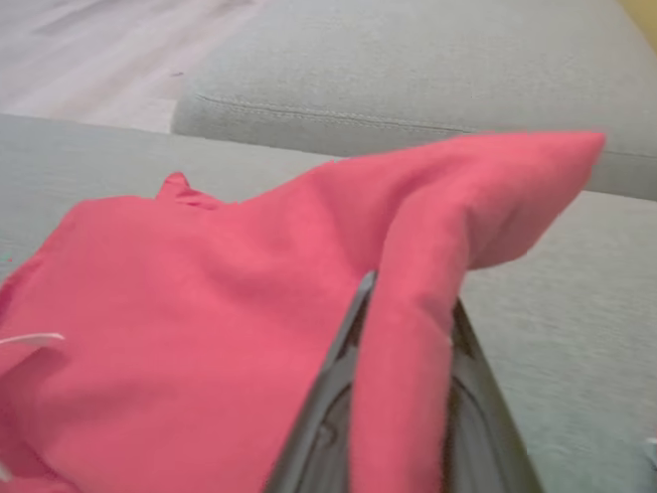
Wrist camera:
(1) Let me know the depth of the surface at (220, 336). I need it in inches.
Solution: 4.8 in
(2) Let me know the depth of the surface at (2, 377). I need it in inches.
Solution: 5.6 in
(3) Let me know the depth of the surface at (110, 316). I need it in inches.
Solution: 5.6 in
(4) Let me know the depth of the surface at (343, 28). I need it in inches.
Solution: 21.6 in
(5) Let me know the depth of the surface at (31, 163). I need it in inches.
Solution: 13.1 in
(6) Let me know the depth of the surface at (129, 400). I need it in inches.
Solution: 4.5 in
